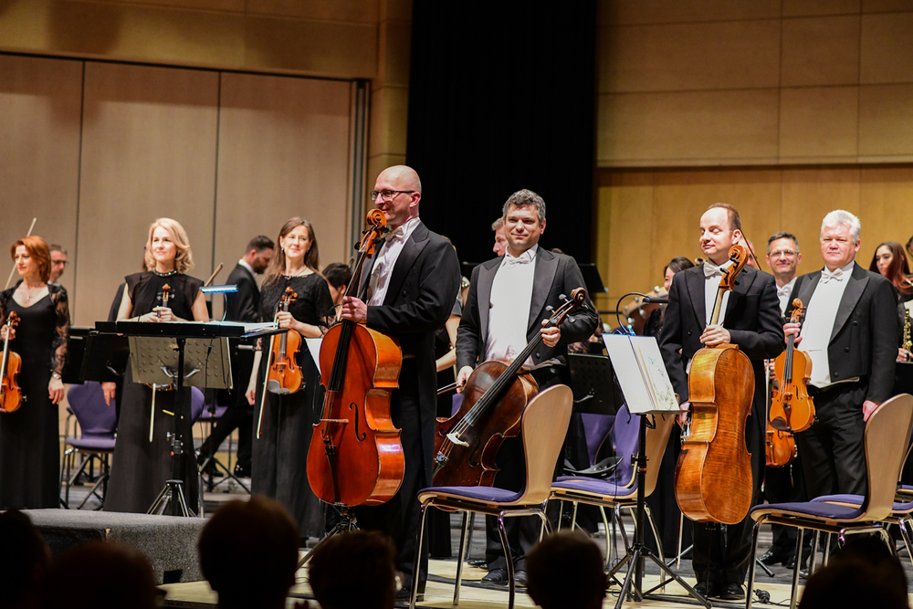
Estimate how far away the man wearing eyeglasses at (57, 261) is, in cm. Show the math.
Opposite edges: (58, 244), (57, 284)
Actual size ≈ 30.8 cm
Size in pixels = sqrt((58 - 57)^2 + (284 - 244)^2) = 40 px
Focal length ≈ 2180 px
Depth = focal length * actual size / size in pixels = 2180 * 30.8 / 40 = 1678.6 cm
